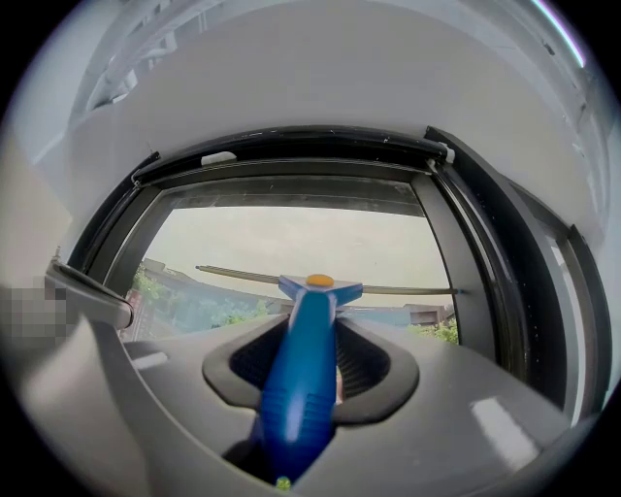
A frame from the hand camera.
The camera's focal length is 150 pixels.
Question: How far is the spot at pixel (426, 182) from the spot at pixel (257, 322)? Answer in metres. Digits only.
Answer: 0.327

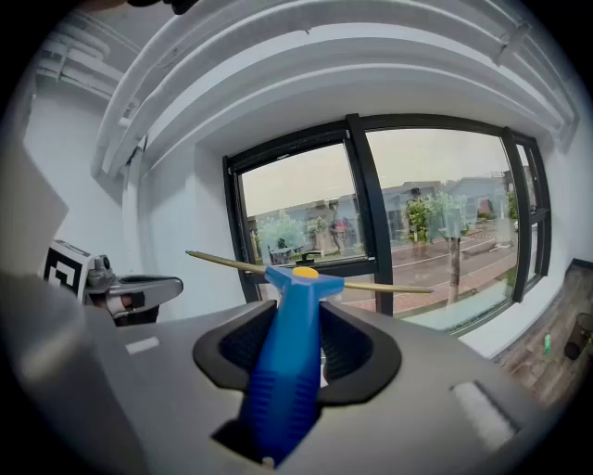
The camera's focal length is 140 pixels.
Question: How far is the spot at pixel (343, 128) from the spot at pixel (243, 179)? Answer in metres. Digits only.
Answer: 0.764

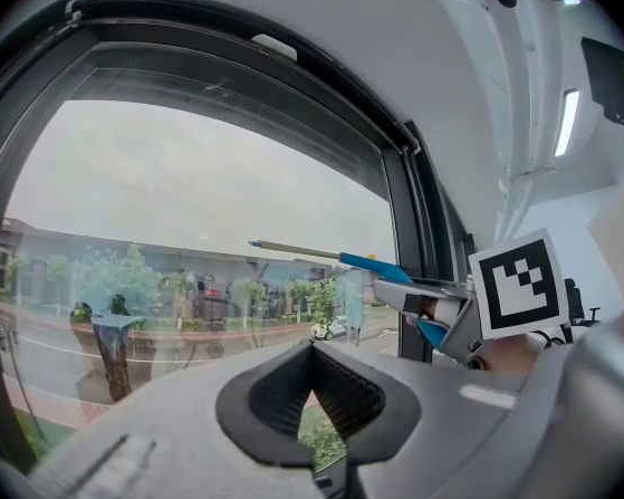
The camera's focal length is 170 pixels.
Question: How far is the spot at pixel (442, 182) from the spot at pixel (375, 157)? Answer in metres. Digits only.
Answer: 0.571

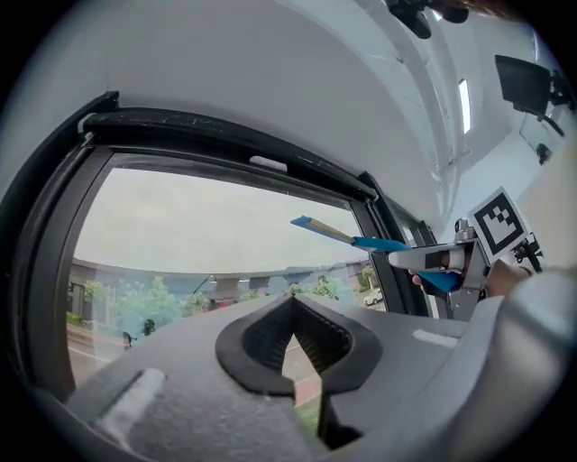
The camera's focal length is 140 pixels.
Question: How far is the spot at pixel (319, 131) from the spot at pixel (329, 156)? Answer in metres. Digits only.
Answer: 0.110

